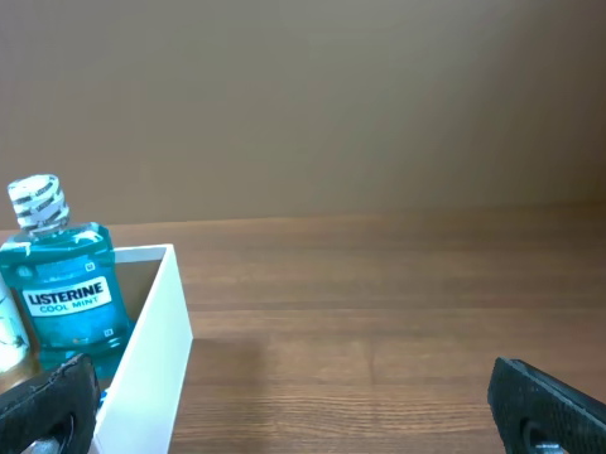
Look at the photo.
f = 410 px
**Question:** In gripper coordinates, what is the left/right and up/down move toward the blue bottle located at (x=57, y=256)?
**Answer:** left 175 mm and down 68 mm

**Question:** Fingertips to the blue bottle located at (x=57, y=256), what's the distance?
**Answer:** 259 mm

